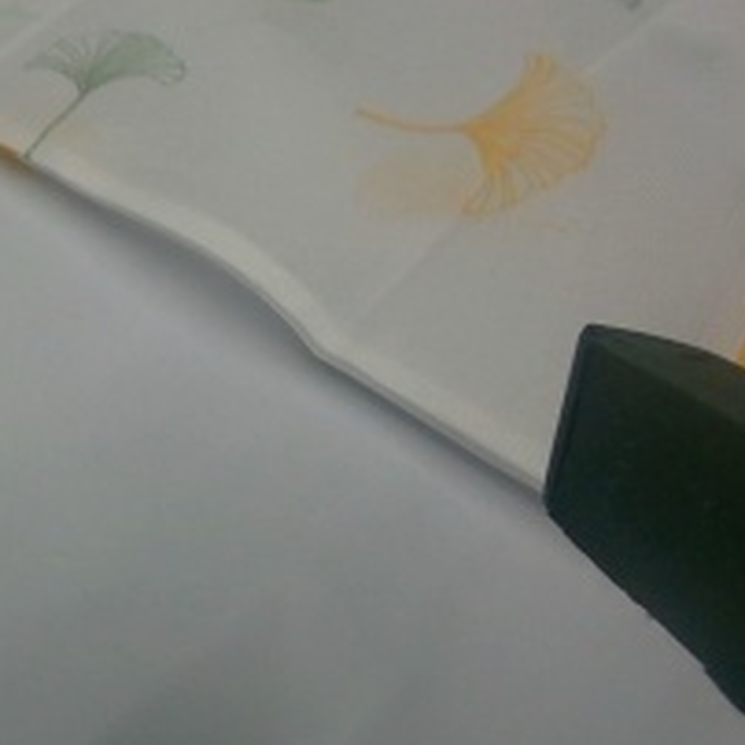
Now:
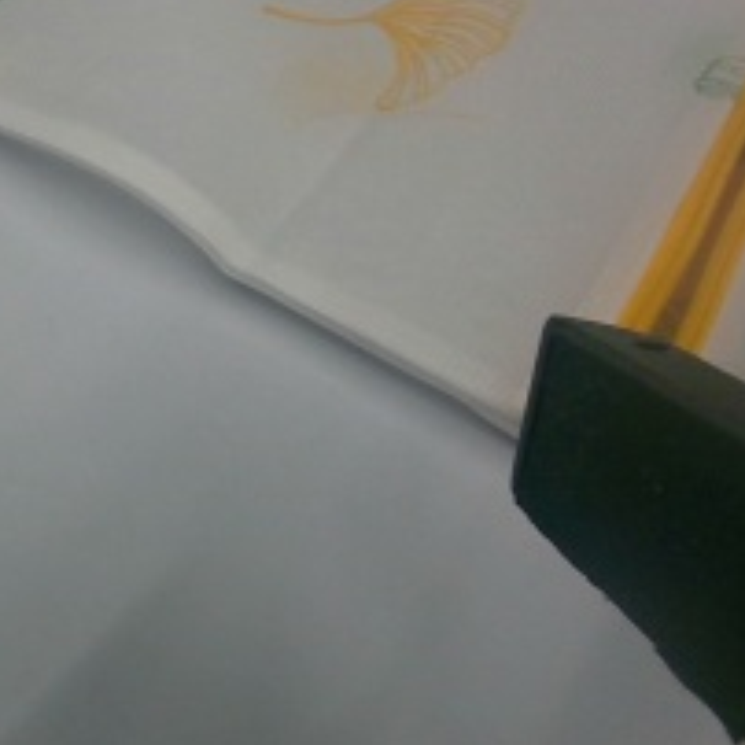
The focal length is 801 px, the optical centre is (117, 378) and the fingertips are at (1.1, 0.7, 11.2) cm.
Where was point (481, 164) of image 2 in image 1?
[564, 273]
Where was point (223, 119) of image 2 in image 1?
[317, 210]
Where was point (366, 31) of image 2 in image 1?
[455, 140]
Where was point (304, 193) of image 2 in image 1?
[393, 285]
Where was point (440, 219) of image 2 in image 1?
[524, 322]
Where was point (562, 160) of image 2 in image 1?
[641, 276]
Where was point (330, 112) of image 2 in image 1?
[417, 212]
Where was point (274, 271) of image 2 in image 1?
[363, 356]
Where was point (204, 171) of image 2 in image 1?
[298, 256]
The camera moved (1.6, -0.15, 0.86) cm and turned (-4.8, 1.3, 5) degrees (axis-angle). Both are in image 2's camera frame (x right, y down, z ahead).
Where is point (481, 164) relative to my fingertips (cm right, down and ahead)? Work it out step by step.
In image 1: (564, 273)
Lens distortion: small
Corrected for the turn = (564, 273) rotated by (4.8, -1.3, -5) degrees = (534, 167)
Disparity in x = 534 - 481 = 53 px
Pixels from centre = 534 - 117 = 417 px
Depth = (focal length × move right - pixels from centre × move ahead) / disparity = (801 × 1.6 - 417 × 0.86) / 53 = (1281.6 - 358.62) / 53 = 922.98 / 53 = 17.4 cm
Right of the camera = (x - centre x) × depth / focal length = (481 - 117) × 17.4 / 801 = 7.9 cm
Down from the camera = (y - centre y) × depth / focal length = (164 - 378) × 17.4 / 801 = -4.6 cm
From the fingertips = (right, down, depth) - fingertips = (7.9, -4.6, 17.4) - (1.1, 0.7, 11.2) = (6.8, -5.3, 6.2) cm
Would the fingertips close on that exact spot? no
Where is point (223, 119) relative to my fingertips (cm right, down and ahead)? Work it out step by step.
In image 1: (317, 210)
Lens distortion: small
Corrected for the turn = (317, 210) rotated by (4.8, -1.3, -5) degrees = (283, 123)
Disparity in x = 283 - 223 = 60 px
Pixels from centre = 283 - 117 = 166 px
Depth = (focal length × move right - pixels from centre × move ahead) / disparity = (801 × 1.6 - 166 × 0.86) / 60 = (1281.6 - 142.76) / 60 = 1138.84 / 60 = 19.0 cm
Right of the camera = (x - centre x) × depth / focal length = (223 - 117) × 19.0 / 801 = 2.5 cm
Down from the camera = (y - centre y) × depth / focal length = (119 - 378) × 19.0 / 801 = -6.1 cm
From the fingertips = (right, down, depth) - fingertips = (2.5, -6.1, 19.0) - (1.1, 0.7, 11.2) = (1.4, -6.8, 7.8) cm
Would the fingertips close on that exact spot? no
